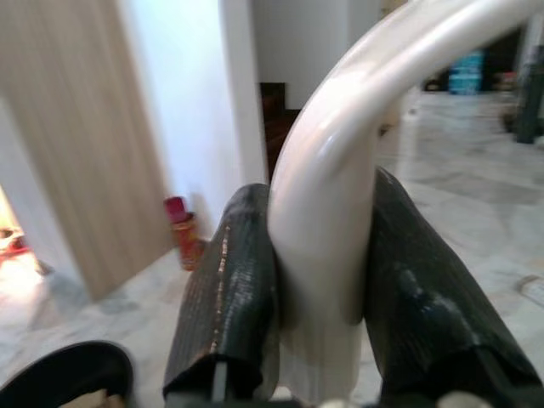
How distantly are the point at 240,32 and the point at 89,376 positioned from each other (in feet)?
3.303

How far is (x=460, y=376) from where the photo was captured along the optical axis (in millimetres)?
83

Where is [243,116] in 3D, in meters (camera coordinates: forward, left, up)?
(1.075, 0.088, 0.257)

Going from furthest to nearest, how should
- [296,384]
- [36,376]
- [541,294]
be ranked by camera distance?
[541,294], [36,376], [296,384]

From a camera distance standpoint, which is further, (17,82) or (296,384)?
(17,82)

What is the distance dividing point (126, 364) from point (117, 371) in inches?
2.66

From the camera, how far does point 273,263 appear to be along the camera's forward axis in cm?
6.3

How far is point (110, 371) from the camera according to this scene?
0.845 meters

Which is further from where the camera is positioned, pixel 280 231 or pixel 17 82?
pixel 17 82

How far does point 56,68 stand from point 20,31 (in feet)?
0.358

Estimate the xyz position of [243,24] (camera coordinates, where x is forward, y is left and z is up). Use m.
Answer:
(0.997, 0.082, 0.505)

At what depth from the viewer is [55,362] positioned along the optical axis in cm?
83.3

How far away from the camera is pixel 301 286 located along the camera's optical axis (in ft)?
0.220

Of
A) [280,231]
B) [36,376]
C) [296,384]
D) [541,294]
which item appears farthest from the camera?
[541,294]

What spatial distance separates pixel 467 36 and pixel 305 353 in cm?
8.5

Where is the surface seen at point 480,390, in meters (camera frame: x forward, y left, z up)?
(0.079, -0.048, -0.045)

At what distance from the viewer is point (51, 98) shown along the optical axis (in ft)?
3.238

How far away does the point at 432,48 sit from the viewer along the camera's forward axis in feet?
0.287

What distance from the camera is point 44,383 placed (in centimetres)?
83.1

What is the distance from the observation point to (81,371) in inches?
33.56

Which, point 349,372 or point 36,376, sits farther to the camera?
point 36,376
